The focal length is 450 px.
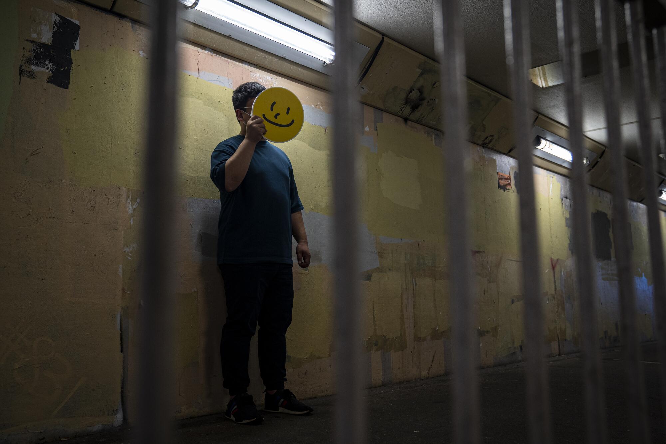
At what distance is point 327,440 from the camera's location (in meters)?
1.49

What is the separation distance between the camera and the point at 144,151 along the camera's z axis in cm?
41

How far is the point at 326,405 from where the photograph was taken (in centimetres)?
205

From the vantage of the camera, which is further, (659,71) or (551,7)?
(551,7)

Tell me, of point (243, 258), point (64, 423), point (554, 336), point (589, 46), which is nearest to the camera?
point (64, 423)

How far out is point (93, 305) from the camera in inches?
63.7

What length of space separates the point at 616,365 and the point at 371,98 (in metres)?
2.66

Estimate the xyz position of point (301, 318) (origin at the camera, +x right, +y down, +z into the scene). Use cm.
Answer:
(-16, 48, 224)

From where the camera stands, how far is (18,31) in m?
1.54

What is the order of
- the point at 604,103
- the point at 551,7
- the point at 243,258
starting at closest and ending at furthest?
the point at 604,103
the point at 243,258
the point at 551,7

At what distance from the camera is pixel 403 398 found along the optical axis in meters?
2.23

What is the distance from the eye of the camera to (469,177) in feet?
11.2

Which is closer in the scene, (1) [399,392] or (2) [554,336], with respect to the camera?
(1) [399,392]

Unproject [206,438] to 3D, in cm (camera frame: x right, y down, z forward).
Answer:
(-42, 73, 153)

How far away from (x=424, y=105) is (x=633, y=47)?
2105 millimetres

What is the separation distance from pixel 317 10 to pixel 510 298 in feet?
8.47

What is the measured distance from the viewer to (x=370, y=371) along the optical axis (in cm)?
250

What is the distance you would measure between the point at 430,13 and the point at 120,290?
76.6 inches

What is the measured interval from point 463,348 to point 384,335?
213cm

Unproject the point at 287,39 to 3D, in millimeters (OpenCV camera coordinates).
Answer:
(-218, -872, 2178)

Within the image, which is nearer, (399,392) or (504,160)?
(399,392)

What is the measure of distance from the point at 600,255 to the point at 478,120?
248 centimetres

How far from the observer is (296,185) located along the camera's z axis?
2.29m
